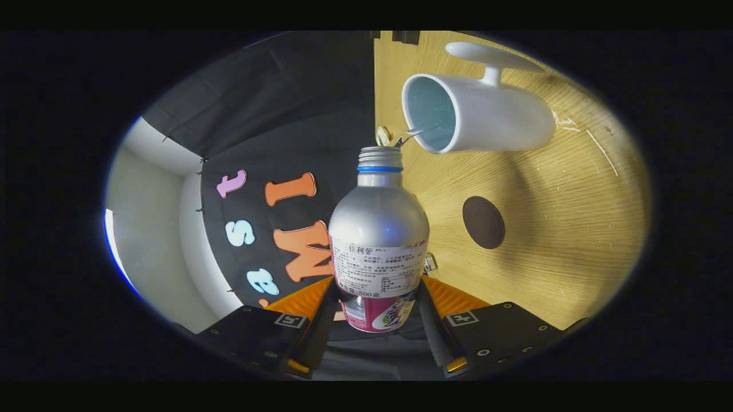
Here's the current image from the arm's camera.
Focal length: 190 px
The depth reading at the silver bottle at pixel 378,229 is 94 mm.
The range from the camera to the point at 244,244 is 897 mm.
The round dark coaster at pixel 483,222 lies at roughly 230 mm from the camera.
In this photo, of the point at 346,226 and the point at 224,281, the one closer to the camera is the point at 346,226.
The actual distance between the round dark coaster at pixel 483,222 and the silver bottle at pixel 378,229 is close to 205 mm.
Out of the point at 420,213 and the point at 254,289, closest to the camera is the point at 420,213.
